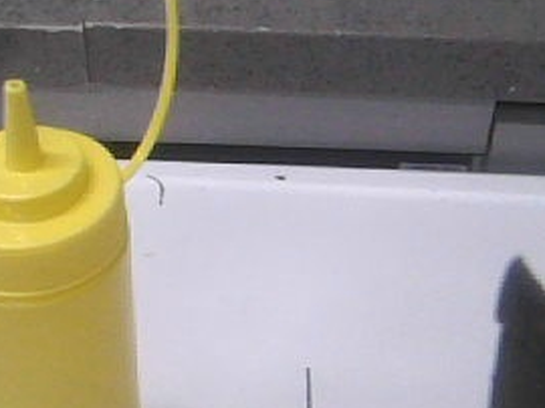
(1) How long would a straight line from the surface at column 214, row 362 to the surface at column 99, row 128 be? Use mm.
Solution: 168
(2) The surface at column 493, row 71 — depth? Use mm.
Solution: 528
(3) Need to know the nearer one: the surface at column 99, row 128 or the surface at column 214, row 362.
Solution: surface at column 214, row 362
(4) Please tell me the depth of the surface at column 130, row 108 as seen from the camera. Use mm.
Solution: 555
(5) Does the surface at column 51, row 27 sit beyond the 240 mm mark from the camera?
Solution: yes
